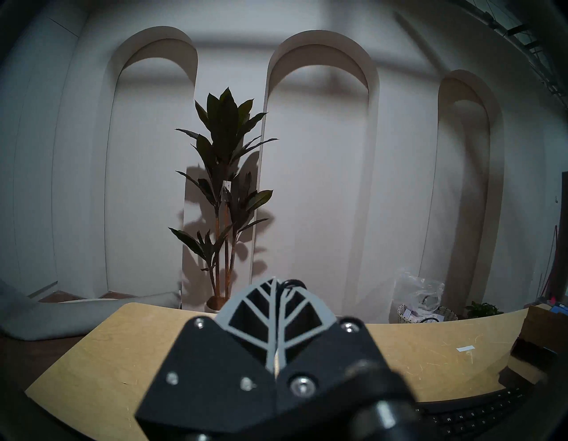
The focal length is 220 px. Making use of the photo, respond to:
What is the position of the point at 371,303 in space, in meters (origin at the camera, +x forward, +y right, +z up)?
(1.596, 0.702, -0.649)

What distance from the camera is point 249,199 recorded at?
1.45 metres

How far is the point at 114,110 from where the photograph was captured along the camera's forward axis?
155.7 cm

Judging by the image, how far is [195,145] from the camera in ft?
5.06

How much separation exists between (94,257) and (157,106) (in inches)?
53.08

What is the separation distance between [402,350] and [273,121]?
1.63 meters

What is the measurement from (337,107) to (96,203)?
2078 millimetres

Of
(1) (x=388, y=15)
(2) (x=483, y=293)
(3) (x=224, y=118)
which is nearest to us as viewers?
(3) (x=224, y=118)

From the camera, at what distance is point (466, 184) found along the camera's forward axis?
66.86 inches

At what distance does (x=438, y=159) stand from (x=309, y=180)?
113.0 centimetres

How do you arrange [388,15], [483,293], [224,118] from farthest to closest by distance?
1. [483,293]
2. [388,15]
3. [224,118]

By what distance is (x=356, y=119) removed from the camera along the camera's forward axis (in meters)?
1.62

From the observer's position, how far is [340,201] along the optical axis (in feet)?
5.56

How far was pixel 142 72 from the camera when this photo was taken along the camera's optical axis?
5.001 ft

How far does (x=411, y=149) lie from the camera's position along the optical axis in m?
1.47

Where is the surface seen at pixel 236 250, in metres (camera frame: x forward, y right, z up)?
(1.539, -0.316, -0.222)

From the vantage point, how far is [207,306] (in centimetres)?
143.4

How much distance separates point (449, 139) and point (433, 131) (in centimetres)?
37.9

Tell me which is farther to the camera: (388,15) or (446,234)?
(446,234)

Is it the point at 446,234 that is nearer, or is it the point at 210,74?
the point at 210,74

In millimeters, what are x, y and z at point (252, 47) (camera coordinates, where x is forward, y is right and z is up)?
(1360, -194, 1187)

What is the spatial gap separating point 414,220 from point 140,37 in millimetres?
2564

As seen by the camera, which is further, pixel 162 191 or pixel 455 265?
pixel 455 265
